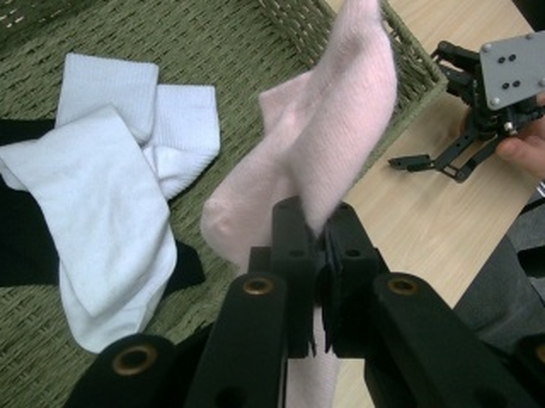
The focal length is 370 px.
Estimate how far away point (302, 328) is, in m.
0.083
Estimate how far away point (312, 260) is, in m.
0.080
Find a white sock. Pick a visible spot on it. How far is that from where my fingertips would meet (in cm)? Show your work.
Where the fingertips would meet: at (305, 228), depth ≈ 11.4 cm
White sock: at (82, 169), depth ≈ 25.9 cm
Ahead = object depth - fingertip depth = 25.9 - 11.4 = 14.5 cm
Right of the fingertips ≈ -14.4 cm
Down from the fingertips ≈ -3.2 cm
Total distance = √(ahead² + right² + down²) = √(14.5² + (-14.4)² + (-3.2)²) = 20.7 cm
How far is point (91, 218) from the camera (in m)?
0.251
